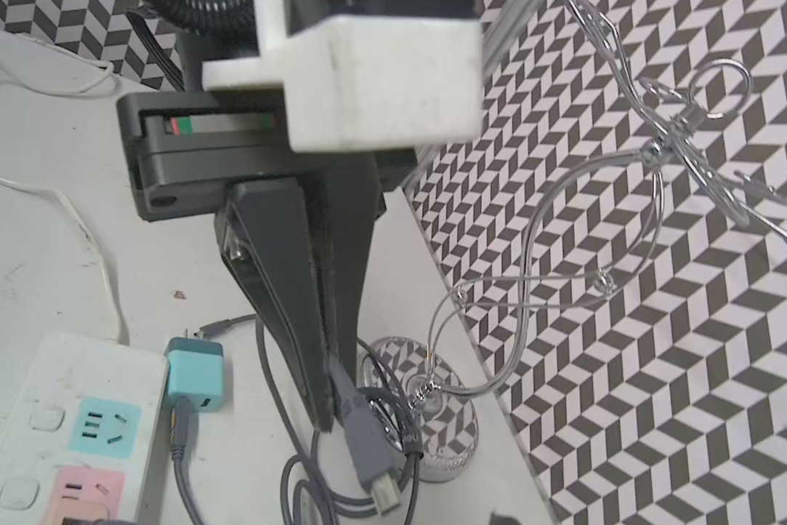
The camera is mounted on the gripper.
Planning a pinch grasp on the teal charger at 196,356: how wide is it?
Answer:
0.042 m
What's the camera's distance to the white power strip at 89,377?
Answer:
0.327 m
From this vantage point, how far off is the teal charger at 196,356?
Answer:
0.385 m
